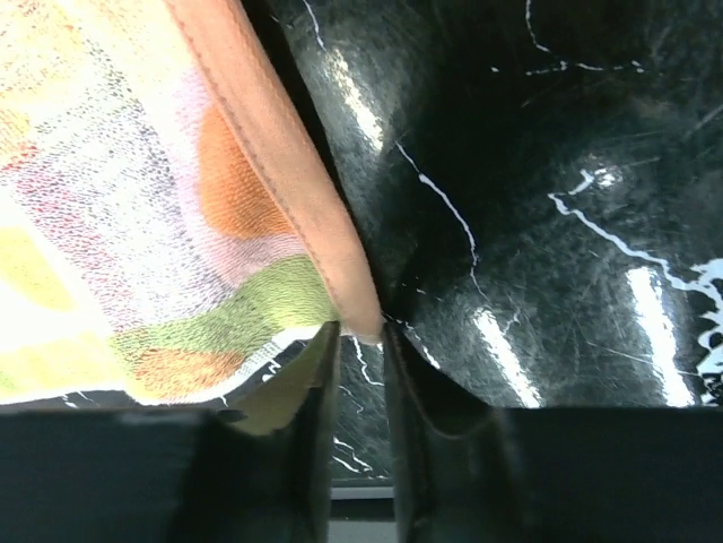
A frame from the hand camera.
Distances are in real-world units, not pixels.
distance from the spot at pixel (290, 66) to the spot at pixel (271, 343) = 9 cm
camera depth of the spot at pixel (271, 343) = 15 cm
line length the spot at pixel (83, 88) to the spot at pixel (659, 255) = 15 cm
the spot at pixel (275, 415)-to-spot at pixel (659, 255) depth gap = 3 cm
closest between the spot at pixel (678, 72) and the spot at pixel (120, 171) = The spot at pixel (678, 72)
